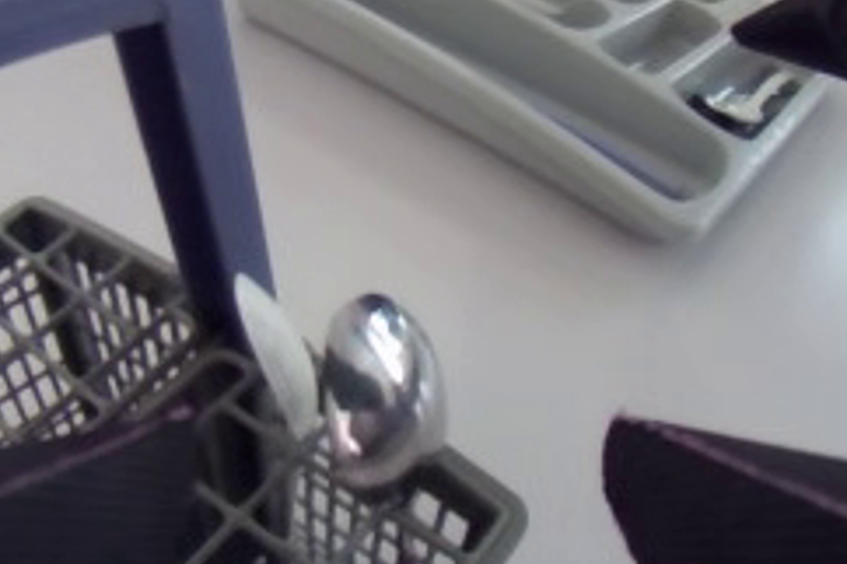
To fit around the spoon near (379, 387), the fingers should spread two centimetres.
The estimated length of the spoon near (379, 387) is three centimetres.
